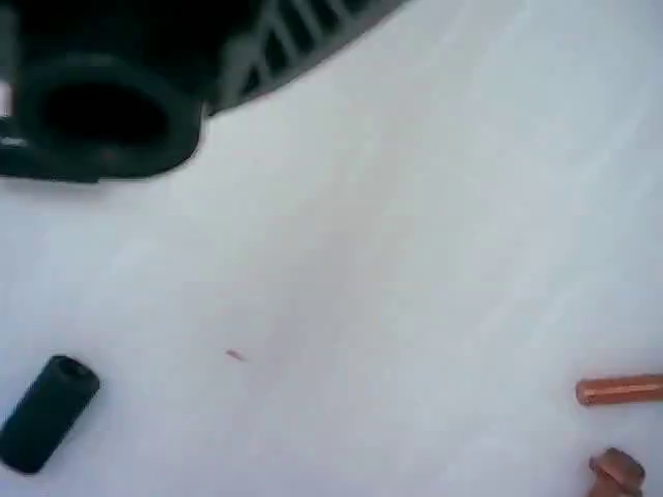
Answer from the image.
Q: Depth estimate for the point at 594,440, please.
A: about 27.5 cm
